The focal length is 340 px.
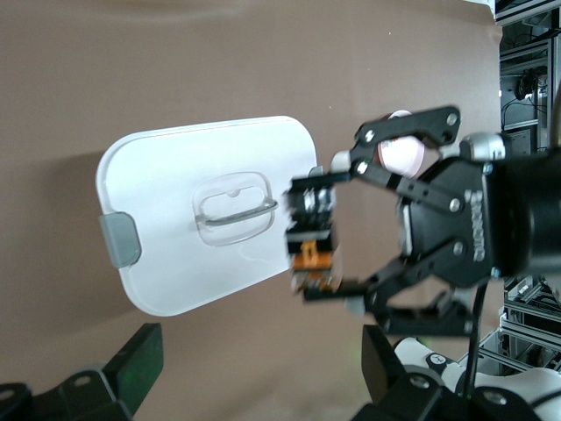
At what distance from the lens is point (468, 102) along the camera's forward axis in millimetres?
1119

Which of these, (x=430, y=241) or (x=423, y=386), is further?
(x=430, y=241)

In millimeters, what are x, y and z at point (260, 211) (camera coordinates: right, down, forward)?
(-30, -3, 463)

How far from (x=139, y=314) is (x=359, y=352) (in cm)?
58.5

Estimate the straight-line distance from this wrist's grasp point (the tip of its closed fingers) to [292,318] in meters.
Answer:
0.614

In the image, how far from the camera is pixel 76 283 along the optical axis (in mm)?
509

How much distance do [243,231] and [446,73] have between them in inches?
35.39

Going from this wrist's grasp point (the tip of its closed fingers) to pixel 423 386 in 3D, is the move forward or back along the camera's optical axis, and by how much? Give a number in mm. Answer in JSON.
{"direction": "back", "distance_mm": 63}

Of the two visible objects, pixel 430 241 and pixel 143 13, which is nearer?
pixel 430 241

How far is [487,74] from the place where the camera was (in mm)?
1180

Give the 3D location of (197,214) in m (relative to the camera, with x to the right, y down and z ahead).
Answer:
(-0.114, 0.000, 0.454)

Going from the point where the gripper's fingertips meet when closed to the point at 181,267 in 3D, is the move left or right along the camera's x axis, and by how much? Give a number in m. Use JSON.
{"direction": "left", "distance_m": 0.122}

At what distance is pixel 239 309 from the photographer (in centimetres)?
67.5

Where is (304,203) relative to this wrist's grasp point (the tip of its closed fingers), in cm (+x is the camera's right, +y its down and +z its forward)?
(2.3, -6.9, 4.4)

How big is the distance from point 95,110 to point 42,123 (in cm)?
7.1

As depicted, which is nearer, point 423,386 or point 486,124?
point 423,386

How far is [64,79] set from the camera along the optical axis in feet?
1.578

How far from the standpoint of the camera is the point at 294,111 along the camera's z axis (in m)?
0.715

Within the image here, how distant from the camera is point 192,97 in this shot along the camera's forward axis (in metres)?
0.589

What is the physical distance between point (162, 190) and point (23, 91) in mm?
245

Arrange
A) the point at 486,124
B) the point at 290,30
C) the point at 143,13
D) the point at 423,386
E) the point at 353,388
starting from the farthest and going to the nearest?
the point at 486,124 → the point at 353,388 → the point at 290,30 → the point at 143,13 → the point at 423,386

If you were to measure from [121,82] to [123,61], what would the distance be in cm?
3.1

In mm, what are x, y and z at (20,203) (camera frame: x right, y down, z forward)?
(-361, -14, 463)

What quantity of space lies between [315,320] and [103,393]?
2.410 feet

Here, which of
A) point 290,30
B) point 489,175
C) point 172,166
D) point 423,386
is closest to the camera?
point 423,386

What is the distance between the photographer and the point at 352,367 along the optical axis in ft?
2.897

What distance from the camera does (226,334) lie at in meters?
0.663
